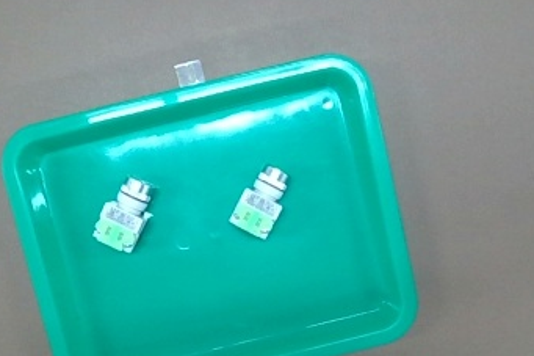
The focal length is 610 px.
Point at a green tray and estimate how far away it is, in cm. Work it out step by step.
Location: (210, 305)
Opposite edges: (32, 276), (393, 189)
Apparent span = √((393 - 32)² + (276 - 189)²) = 371 px
Real span ≈ 33.0 cm
Distance from the camera = focal length × real span / apparent span = 610 × 33.0 / 371 = 54.3 cm
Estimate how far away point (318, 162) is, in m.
0.564
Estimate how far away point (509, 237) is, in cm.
57.6
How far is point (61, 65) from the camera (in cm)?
54.9
